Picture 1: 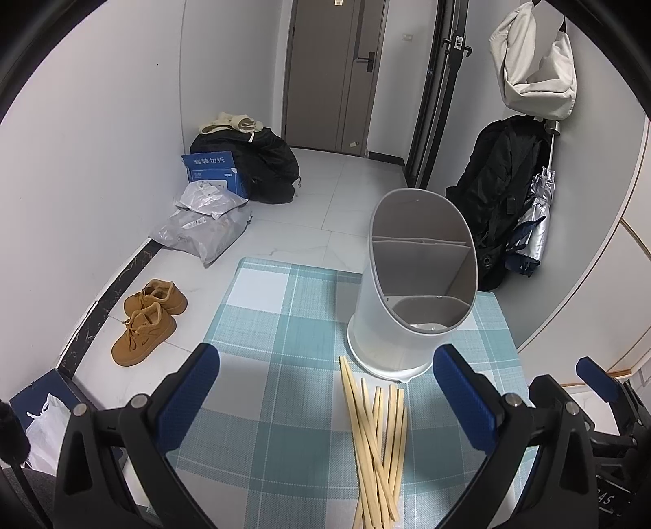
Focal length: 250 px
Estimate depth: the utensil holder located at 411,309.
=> 21.1 cm.
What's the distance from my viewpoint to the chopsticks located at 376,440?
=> 21.1 cm.
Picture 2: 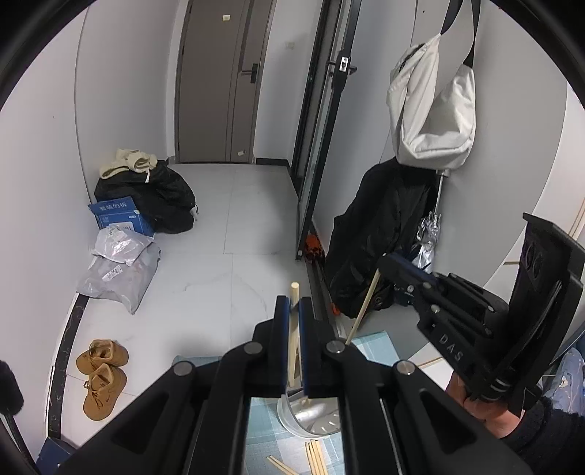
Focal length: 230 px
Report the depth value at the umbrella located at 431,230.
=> 42.6 cm.
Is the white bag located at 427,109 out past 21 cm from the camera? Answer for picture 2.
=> Yes.
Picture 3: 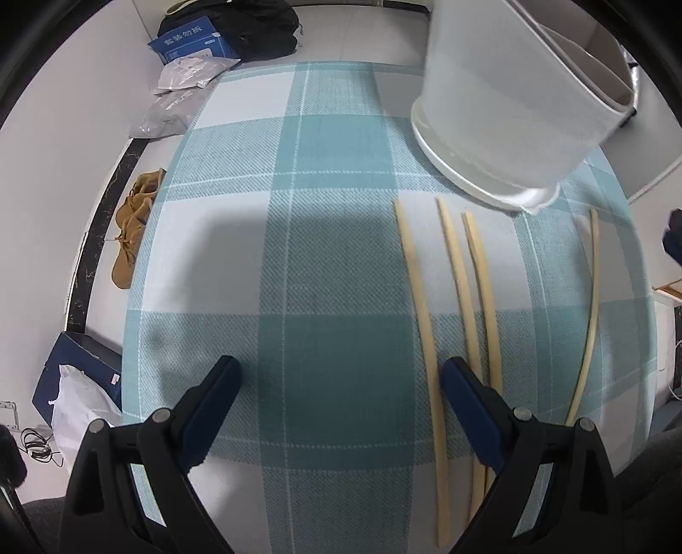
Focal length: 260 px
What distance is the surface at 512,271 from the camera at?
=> 12.8 cm.
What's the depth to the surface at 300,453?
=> 10.6 cm.
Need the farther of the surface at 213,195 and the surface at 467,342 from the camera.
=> The surface at 213,195.
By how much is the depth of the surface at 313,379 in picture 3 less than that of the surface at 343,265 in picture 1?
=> 93.9 cm.
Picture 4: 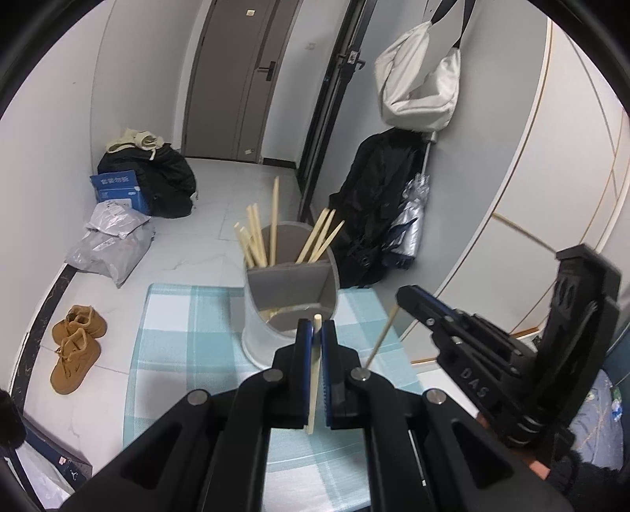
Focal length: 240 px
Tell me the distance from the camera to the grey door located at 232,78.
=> 168.0 cm.
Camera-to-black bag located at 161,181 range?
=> 100.7 cm.
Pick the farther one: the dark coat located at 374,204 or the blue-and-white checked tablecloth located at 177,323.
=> The dark coat.
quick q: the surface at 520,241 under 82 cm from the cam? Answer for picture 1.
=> Yes.
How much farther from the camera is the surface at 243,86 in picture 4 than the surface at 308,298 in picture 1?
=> 140.9 cm.
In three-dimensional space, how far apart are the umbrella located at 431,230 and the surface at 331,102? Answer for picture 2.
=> 60.8 cm.
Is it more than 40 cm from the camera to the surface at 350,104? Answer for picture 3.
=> No.
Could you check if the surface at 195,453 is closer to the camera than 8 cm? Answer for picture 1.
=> No.
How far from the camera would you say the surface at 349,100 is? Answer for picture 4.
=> 96.6 cm.
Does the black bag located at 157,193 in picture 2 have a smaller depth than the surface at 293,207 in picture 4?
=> Yes.
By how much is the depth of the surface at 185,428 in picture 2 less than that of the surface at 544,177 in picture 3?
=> 5.5 cm.
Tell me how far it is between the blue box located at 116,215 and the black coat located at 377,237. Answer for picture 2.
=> 117.1 cm.
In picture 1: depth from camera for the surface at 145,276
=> 87.3 cm.
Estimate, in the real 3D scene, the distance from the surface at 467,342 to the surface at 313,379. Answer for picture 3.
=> 7.7 cm.
